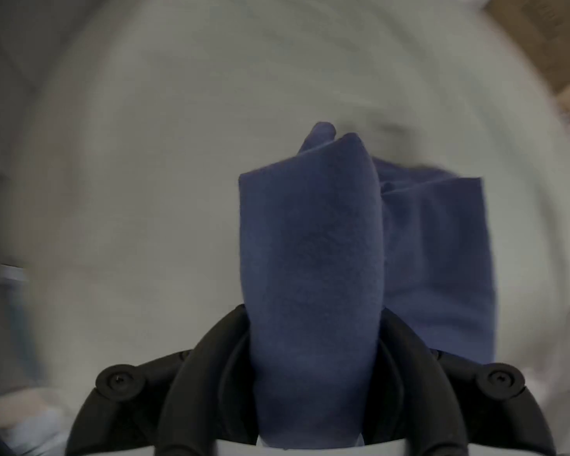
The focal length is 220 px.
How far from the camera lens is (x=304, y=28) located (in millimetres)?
203

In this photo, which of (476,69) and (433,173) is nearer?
(433,173)

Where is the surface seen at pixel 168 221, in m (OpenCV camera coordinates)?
(-0.094, -0.003, 0.165)

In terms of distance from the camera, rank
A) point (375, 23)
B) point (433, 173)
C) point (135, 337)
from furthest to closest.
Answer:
point (375, 23) → point (433, 173) → point (135, 337)

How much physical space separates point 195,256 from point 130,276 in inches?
2.63

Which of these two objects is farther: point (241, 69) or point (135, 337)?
point (241, 69)

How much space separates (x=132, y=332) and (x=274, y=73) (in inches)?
10.98

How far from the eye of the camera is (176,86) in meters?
0.182

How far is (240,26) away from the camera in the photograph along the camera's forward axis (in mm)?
200

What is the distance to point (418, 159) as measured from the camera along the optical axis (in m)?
0.179

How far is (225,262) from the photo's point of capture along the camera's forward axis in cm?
16.2

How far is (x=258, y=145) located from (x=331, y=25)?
223 mm

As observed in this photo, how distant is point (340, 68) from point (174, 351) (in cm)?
31.6

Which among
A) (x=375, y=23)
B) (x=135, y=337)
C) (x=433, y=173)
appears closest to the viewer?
(x=135, y=337)

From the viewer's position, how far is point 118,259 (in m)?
0.160

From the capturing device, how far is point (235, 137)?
17.5 cm

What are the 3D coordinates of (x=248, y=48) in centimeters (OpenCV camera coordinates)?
(-4.8, -20.1, 19.3)

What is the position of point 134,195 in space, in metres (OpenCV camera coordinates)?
(-0.133, -0.025, 0.167)

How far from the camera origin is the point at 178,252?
0.532 feet

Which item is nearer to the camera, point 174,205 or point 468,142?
point 174,205

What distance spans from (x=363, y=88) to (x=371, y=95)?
1.2cm

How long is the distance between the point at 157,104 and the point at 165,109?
0.015 m

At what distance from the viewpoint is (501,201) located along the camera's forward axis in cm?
17.6
